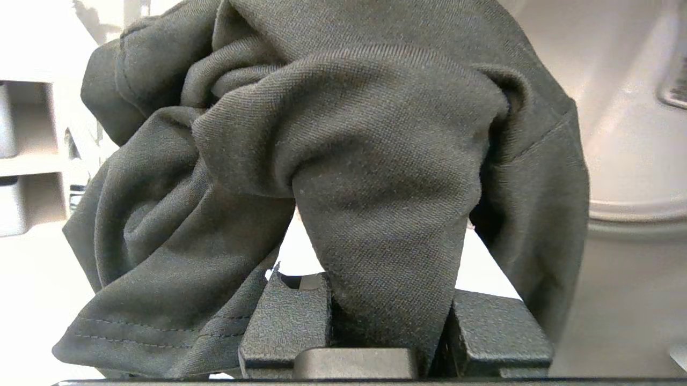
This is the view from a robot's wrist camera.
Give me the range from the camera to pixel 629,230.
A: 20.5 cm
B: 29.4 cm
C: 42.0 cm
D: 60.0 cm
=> D
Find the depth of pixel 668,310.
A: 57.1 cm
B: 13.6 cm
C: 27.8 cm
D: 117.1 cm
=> A
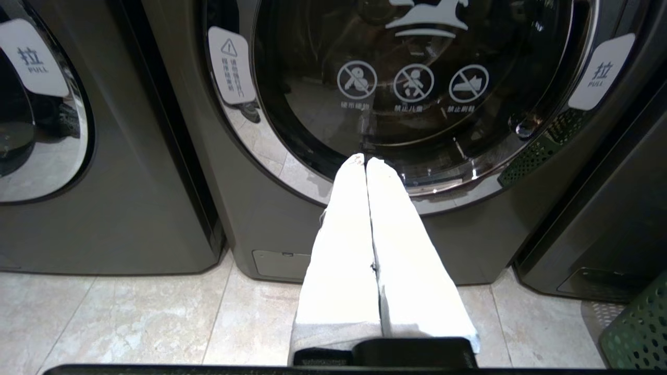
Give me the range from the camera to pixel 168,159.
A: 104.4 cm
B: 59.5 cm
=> B
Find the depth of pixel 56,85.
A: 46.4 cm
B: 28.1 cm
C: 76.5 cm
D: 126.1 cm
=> A
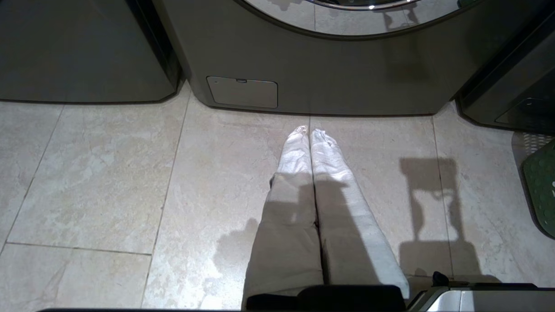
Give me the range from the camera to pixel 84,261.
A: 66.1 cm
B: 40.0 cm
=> A
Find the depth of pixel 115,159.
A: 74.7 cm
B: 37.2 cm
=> A
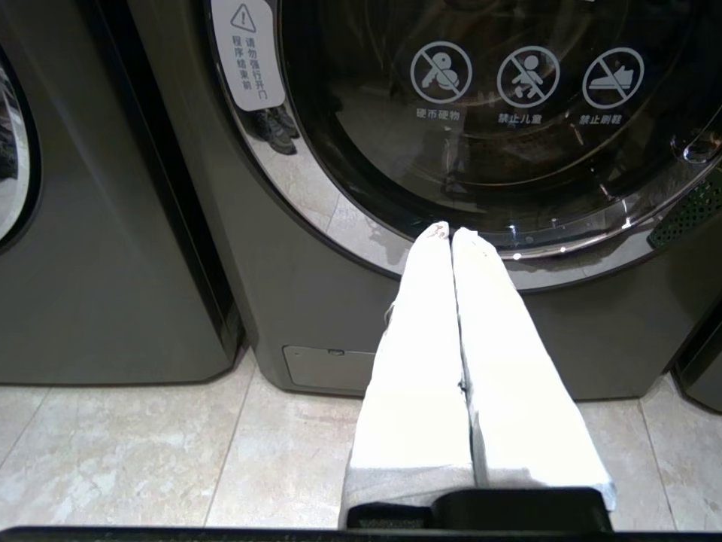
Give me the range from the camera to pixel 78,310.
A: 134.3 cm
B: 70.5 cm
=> B
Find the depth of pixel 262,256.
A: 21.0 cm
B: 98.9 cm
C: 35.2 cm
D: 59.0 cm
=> D
